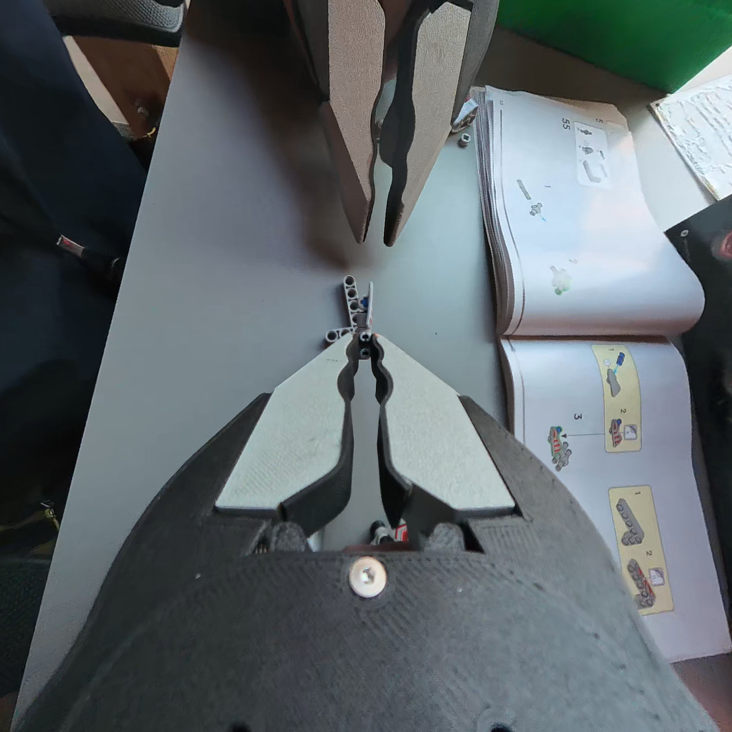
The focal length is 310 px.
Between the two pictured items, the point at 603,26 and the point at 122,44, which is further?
the point at 122,44

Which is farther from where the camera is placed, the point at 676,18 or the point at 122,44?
the point at 122,44

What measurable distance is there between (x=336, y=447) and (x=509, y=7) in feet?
1.145

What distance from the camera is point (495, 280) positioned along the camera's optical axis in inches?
7.90

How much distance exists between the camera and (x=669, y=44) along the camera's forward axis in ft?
0.753

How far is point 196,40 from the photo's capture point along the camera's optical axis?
208 mm

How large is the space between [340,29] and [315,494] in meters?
0.177

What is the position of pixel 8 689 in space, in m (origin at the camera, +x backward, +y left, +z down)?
(-0.193, 0.225, 0.203)

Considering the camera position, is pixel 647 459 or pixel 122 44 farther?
pixel 122 44

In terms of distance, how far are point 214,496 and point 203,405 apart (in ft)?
0.385

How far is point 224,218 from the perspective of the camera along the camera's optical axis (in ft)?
0.621

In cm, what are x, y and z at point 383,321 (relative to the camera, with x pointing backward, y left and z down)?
(-19.2, -1.1, -2.8)

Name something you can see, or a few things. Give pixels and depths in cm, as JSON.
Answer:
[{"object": "table", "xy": [427, 305], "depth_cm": 19.8}, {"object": "green box", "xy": [613, 35], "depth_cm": 23.3}, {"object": "blue pin", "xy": [365, 301], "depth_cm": 16.1}]

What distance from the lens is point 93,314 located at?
0.228 meters

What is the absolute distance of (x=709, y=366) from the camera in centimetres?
20.3

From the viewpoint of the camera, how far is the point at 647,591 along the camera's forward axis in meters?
0.183

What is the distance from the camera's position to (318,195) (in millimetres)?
201

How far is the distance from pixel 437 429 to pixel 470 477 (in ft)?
0.053
